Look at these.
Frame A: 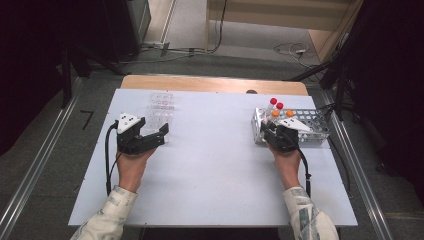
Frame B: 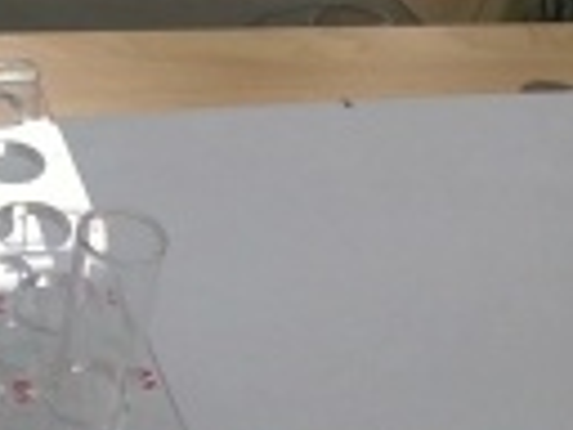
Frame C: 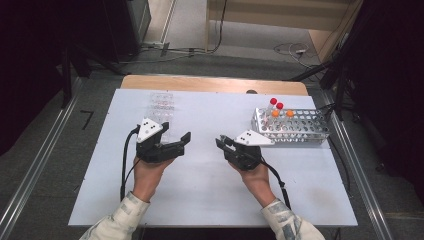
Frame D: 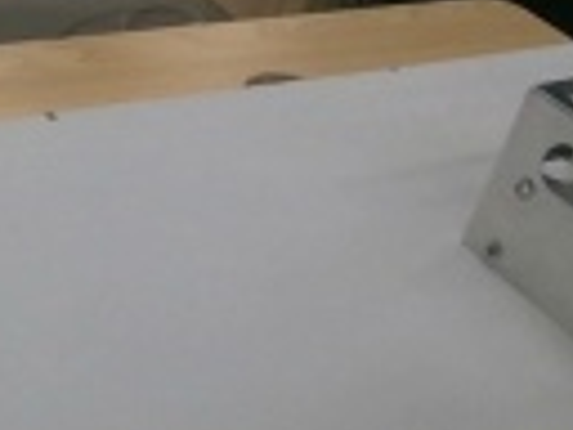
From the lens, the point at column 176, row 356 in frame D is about 31.8 centimeters away.
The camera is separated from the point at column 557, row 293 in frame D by 38.1 centimeters.
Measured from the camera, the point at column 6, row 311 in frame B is 18.9 centimeters away.
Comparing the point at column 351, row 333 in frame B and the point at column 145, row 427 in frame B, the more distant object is the point at column 351, row 333 in frame B.
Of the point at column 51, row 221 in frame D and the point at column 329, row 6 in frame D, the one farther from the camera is the point at column 329, row 6 in frame D.
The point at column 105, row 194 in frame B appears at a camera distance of 34.1 centimeters.
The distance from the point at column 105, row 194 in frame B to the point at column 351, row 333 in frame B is 10.0 centimeters.
